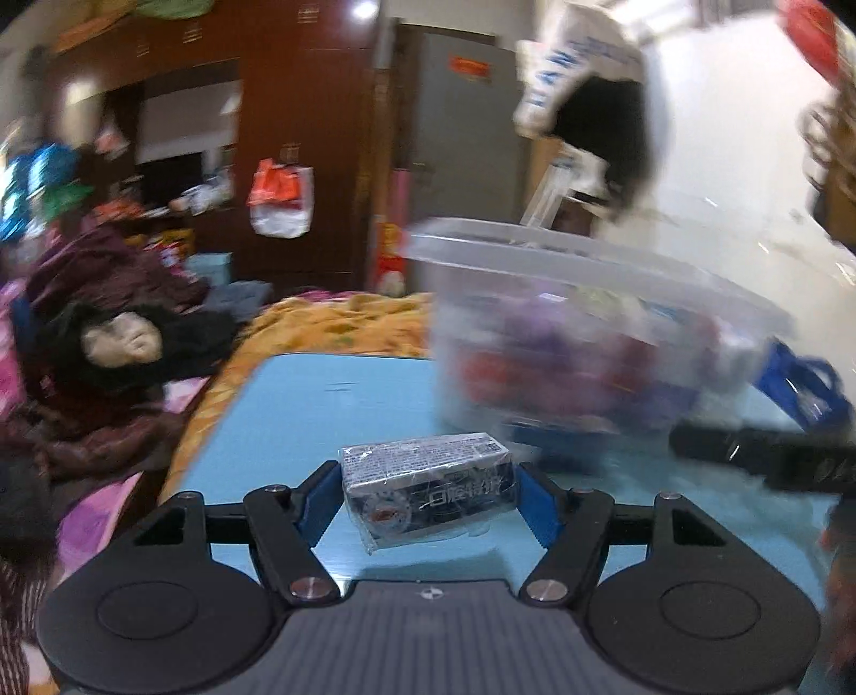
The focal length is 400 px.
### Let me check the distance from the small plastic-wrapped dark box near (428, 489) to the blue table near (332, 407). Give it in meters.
Around 0.171 meters

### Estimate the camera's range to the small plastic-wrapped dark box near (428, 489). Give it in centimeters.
Around 12.8 centimeters

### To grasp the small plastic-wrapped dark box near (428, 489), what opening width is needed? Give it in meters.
Around 0.037 meters

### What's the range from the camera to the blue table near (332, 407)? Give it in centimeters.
Around 28.3 centimeters

